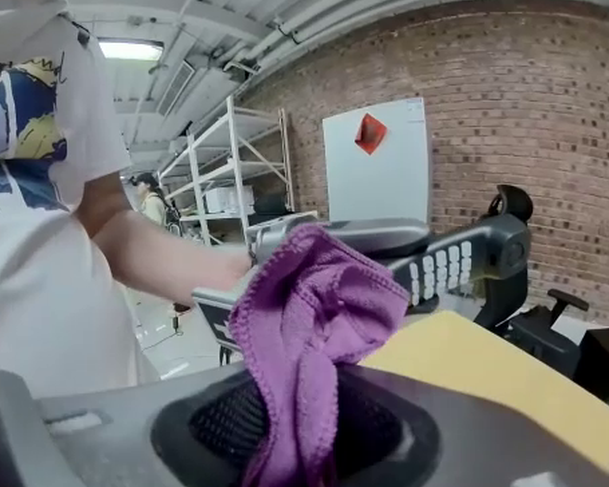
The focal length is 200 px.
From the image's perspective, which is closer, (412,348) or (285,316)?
(285,316)

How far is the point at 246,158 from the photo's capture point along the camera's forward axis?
2303 mm

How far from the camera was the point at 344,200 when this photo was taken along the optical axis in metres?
1.043

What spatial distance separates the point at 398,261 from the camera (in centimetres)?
12.7

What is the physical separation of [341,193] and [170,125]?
3780 millimetres

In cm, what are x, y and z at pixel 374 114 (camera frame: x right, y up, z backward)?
(31.7, 59.3, -83.2)

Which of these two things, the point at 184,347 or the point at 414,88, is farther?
the point at 184,347

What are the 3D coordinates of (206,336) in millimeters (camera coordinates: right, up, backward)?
(-846, -795, -1526)

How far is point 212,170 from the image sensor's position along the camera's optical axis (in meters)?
2.927

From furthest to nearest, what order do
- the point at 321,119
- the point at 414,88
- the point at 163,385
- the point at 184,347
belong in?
the point at 321,119, the point at 184,347, the point at 414,88, the point at 163,385

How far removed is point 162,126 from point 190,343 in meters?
3.732

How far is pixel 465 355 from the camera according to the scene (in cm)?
37.0

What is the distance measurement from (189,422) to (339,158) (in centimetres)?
109.7

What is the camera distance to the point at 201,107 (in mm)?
2298

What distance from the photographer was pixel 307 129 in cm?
175.2

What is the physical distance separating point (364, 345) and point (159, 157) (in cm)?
581.2

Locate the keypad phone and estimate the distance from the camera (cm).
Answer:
(457, 258), 13.0 cm

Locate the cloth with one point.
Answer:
(311, 321)

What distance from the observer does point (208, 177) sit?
1855mm
